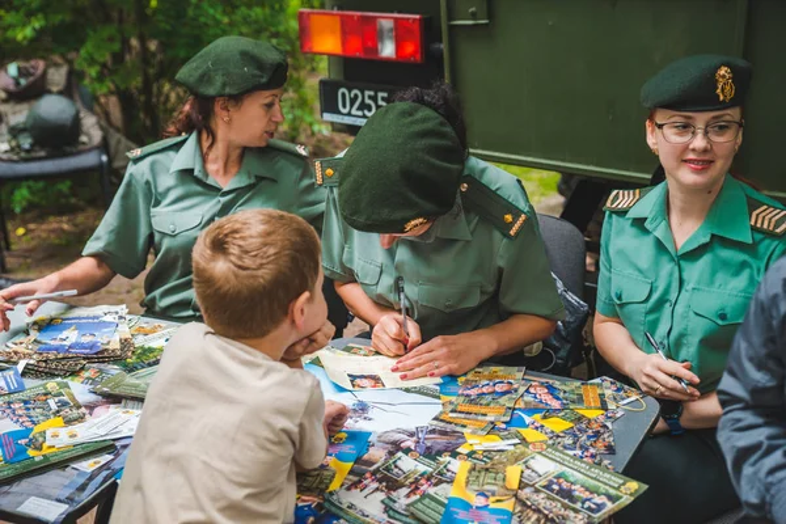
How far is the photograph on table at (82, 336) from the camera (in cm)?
262.3
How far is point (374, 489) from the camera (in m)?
1.886
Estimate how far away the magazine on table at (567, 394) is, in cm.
222.9
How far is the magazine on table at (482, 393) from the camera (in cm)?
224.6
